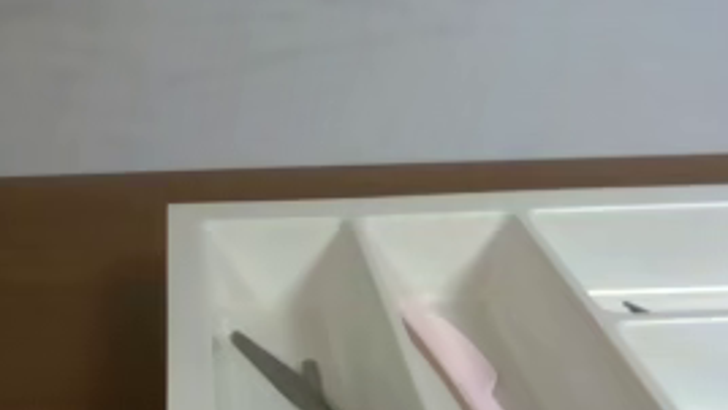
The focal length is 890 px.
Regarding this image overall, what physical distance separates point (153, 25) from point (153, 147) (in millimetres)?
85

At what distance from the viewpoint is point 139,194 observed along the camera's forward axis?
57.7cm

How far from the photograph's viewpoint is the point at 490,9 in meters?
0.61

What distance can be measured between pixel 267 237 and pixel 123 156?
0.21 meters

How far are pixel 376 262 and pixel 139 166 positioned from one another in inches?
9.95

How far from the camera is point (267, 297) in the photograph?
1.476ft

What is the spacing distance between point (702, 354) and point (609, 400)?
2.10 inches

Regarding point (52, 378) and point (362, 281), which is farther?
point (362, 281)

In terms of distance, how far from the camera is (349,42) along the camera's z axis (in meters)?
0.61

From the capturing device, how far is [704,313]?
394 mm

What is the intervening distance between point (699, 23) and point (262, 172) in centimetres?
30.1

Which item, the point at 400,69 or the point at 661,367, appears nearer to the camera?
the point at 661,367

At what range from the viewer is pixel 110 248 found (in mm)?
507

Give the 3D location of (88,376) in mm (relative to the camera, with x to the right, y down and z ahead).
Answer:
(-127, 79, 392)

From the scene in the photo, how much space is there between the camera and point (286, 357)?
41.3 cm

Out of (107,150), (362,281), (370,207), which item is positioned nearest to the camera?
(362,281)

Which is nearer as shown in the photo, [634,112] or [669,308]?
[669,308]

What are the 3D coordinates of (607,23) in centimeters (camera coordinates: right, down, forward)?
(15.3, -11.7, 63.5)

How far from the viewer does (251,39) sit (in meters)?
0.59

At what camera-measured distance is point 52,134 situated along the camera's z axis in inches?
23.22

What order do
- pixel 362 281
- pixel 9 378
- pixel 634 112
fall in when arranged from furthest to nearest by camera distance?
1. pixel 634 112
2. pixel 362 281
3. pixel 9 378

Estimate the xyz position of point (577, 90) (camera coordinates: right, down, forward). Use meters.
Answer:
(0.139, -0.075, 0.652)
